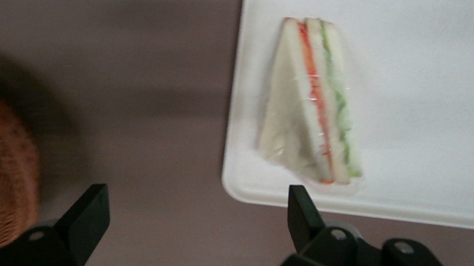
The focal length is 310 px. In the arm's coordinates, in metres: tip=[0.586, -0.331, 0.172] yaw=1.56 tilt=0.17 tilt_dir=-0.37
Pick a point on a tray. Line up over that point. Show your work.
Tray: at (419, 54)
Spot straight below the gripper: (221, 87)
Offset right in the picture ≈ 0.197 m
Offset up in the picture ≈ 0.036 m
Picture right, in the arm's axes = (cos(yaw), sin(yaw)) = (cos(1.56), sin(1.56)) = (0.011, 1.000)
Picture up, in the arm's axes = (-sin(yaw), cos(yaw)) = (-1.000, 0.011)
Move = offset right · picture right + offset up · picture up = 0.197 · (0.011, 1.000) + 0.036 · (-1.000, 0.011) = (-0.034, 0.197) m
Target = tip + move = (0.586, -0.331) + (-0.034, 0.197) = (0.552, -0.134) m
Length of the move = √((-0.034)² + 0.197²) = 0.200 m
Lined up before the move (within 0.02 m)? 0.200 ≥ 0.02, so no
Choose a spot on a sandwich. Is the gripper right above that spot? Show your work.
Sandwich: at (312, 101)
Spot straight below the gripper: (221, 87)
Offset right in the picture ≈ 0.080 m
Offset up in the picture ≈ 0.011 m, ignoring height (the point only appears below the landing spot because of the viewpoint)
Picture right, in the arm's axes = (cos(yaw), sin(yaw)) = (cos(1.56), sin(1.56)) = (0.011, 1.000)
Picture up, in the arm's axes = (-sin(yaw), cos(yaw)) = (-1.000, 0.011)
Move = offset right · picture right + offset up · picture up = 0.080 · (0.011, 1.000) + 0.011 · (-1.000, 0.011) = (-0.010, 0.080) m
Target = tip + move = (0.586, -0.331) + (-0.010, 0.080) = (0.576, -0.251) m
Length of the move = √((-0.010)² + 0.080²) = 0.081 m
Lined up (within 0.02 m)? 0.081 ≥ 0.02, so no
